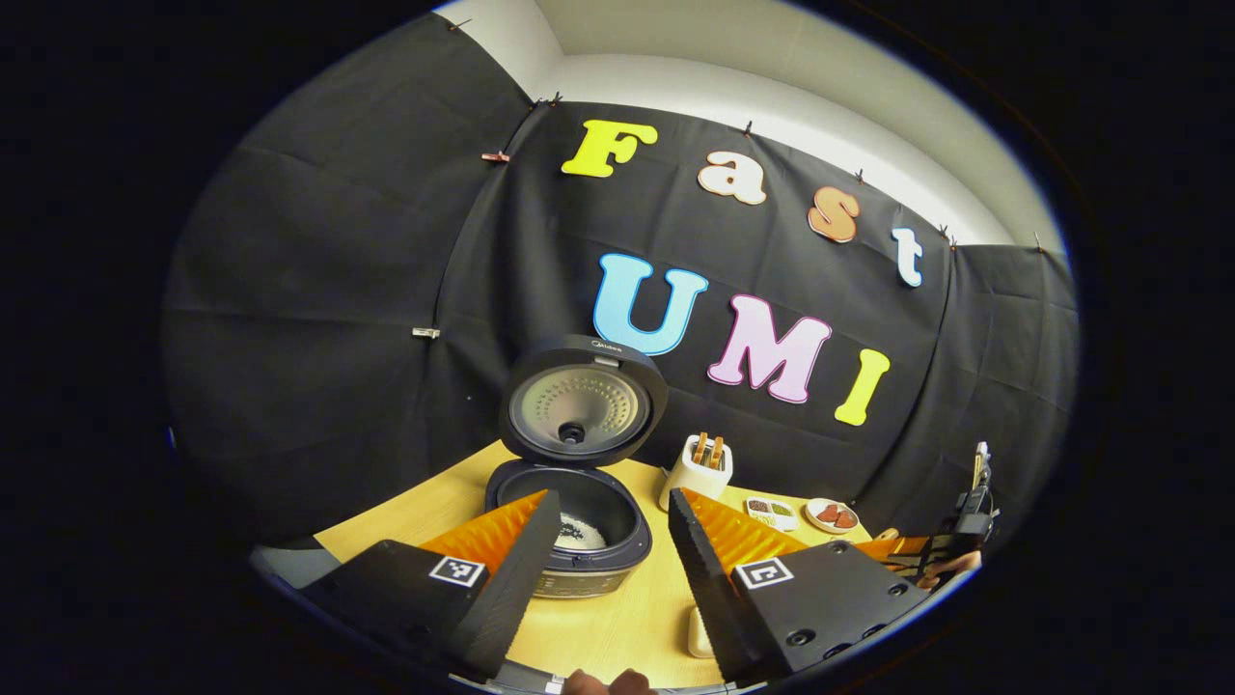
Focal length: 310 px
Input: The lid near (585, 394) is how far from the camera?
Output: 0.421 m.
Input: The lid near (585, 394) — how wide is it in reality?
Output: 0.221 m.
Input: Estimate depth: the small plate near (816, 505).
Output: 0.720 m.
